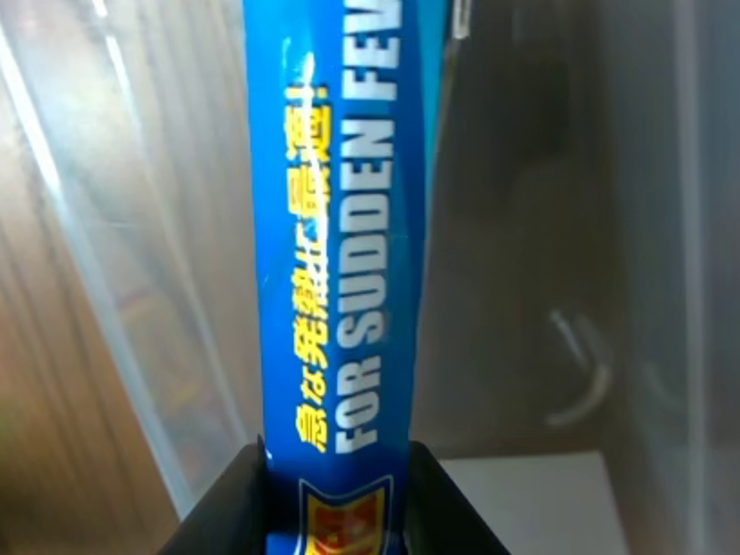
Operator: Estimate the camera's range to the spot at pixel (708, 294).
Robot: Estimated at 206mm.
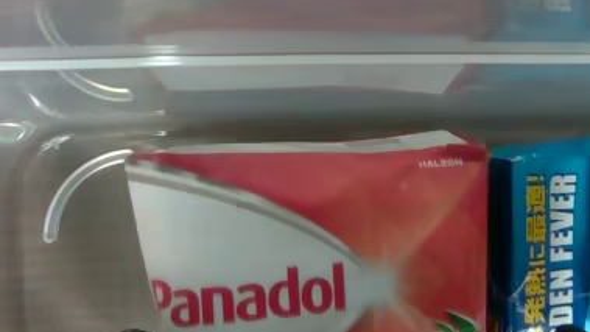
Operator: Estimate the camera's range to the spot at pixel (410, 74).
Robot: Estimated at 136mm.
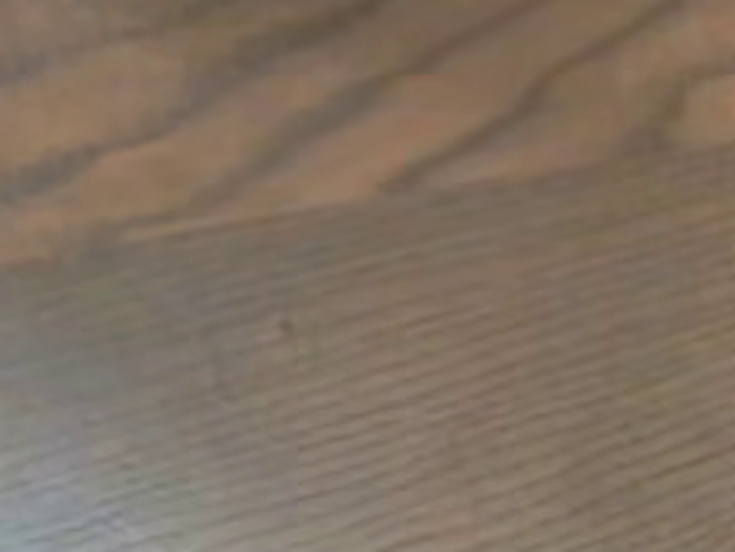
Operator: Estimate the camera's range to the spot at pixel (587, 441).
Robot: Estimated at 290mm.
